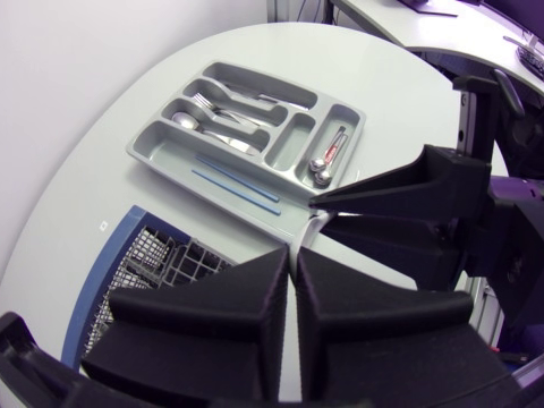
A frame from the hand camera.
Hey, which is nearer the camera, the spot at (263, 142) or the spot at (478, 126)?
The spot at (478, 126)
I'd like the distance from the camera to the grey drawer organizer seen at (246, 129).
44.2 centimeters
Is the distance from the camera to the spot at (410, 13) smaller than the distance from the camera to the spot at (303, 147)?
No
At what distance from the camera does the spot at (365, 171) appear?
42.2 centimeters
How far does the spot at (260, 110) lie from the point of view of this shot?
46.8 centimeters
